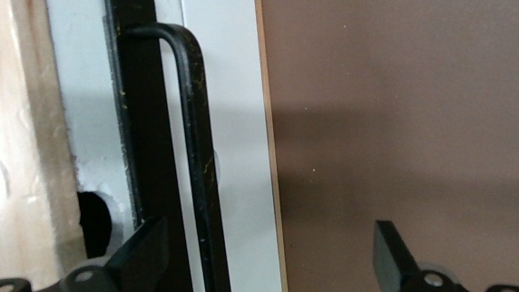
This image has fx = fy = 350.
- Find the gripper displacement, left-right and up-down in the camera view, that aligns it with the handle @ 136,33.
- left: 6.0 centimetres, up: 9.6 centimetres
